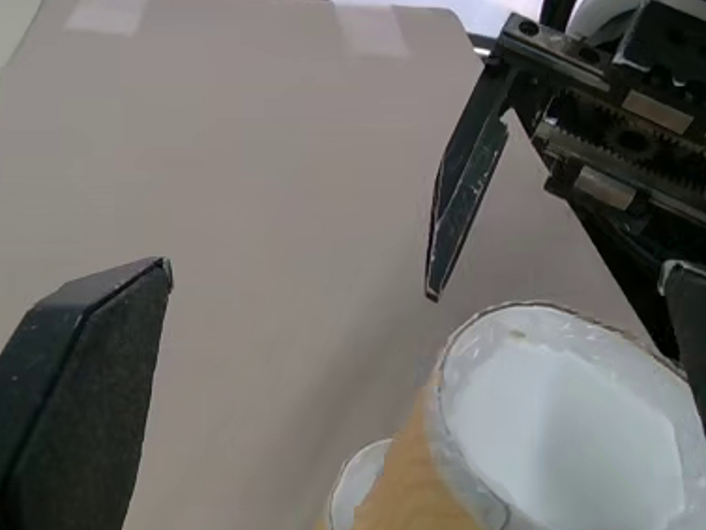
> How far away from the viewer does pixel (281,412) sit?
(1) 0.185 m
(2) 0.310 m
(2)
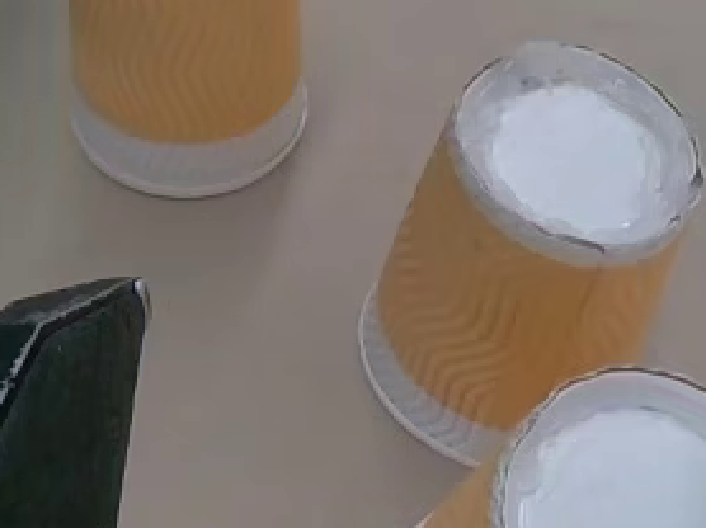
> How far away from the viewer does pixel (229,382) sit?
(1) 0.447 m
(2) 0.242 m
(2)
